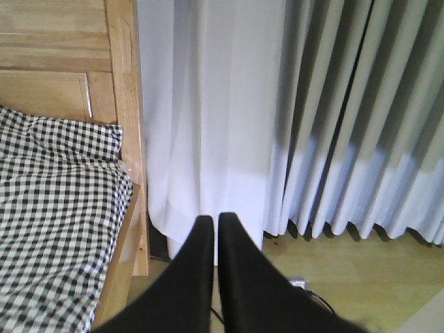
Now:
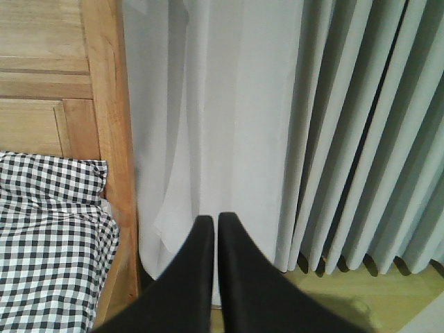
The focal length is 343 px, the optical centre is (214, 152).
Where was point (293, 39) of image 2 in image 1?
[278, 23]
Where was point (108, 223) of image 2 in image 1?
[124, 177]
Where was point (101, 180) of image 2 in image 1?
[118, 142]
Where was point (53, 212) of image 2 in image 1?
[80, 164]
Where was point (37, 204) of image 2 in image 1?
[66, 158]
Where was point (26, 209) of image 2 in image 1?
[58, 161]
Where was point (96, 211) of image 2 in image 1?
[114, 166]
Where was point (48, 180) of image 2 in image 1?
[74, 139]
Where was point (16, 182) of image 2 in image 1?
[49, 140]
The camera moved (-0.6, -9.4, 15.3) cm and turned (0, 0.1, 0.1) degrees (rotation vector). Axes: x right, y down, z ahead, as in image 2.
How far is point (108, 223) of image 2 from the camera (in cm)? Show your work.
Same point in image 1: (124, 177)
Lens distortion: small
With the camera's turn undone = (124, 177) rotated by (0, -0.1, -0.1) degrees = (123, 177)
Disparity in y = 177 - 223 = -46 px
Pixels from centre = 177 - 152 = 25 px
Depth = (focal length × move down - pixels from centre × move ahead) / disparity = (343 × (-9.4) - 25 × 15.3) / (-46) = (-3224.2 - 382.5) / (-46) = -3606.7 / (-46) = 78.4 cm
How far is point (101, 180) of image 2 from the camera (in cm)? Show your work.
Same point in image 1: (118, 142)
Lens distortion: small
With the camera's turn undone = (118, 142) rotated by (0, -0.1, -0.1) degrees = (117, 142)
Disparity in y = 142 - 180 = -38 px
Pixels from centre = 142 - 152 = -10 px
Depth = (focal length × move down - pixels from centre × move ahead) / disparity = (343 × (-9.4) - (-10) × 15.3) / (-38) = (-3224.2 - (-153)) / (-38) = -3071.2 / (-38) = 80.8 cm
